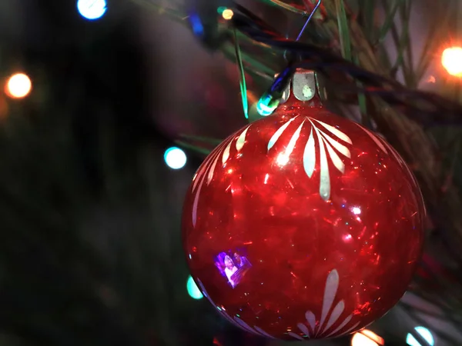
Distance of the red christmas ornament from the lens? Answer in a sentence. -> The red christmas ornament sits about 16.3 cm away.
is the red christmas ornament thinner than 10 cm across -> yes
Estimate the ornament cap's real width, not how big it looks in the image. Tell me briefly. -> About 1.2 cm, judging by the image.
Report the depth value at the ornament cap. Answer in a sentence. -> The camera is 19.1 cm from the ornament cap.
